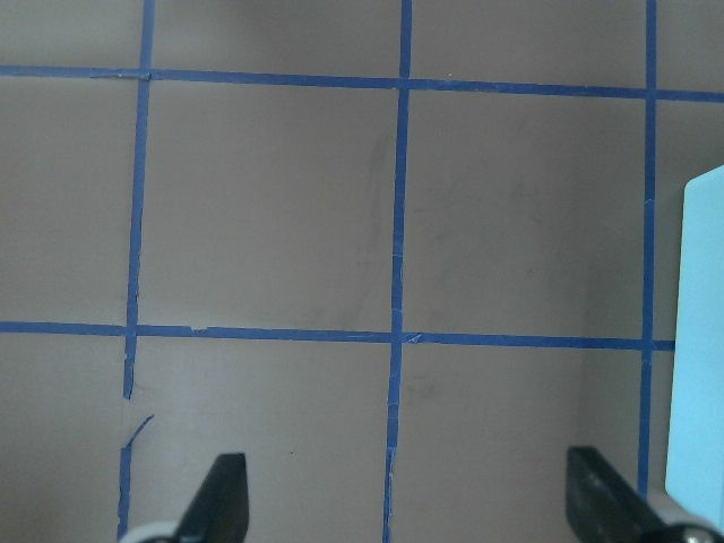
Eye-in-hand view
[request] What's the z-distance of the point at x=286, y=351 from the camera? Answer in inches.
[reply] It's roughly 19.2 inches from the lens.
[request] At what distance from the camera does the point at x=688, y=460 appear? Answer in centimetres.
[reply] Around 45.8 centimetres.
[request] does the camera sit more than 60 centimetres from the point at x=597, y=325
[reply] no
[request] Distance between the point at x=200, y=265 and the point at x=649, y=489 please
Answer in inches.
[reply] That's roughly 18.6 inches.
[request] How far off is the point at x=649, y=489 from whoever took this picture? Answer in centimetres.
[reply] About 49.3 centimetres.
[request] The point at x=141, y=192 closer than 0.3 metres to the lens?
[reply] no
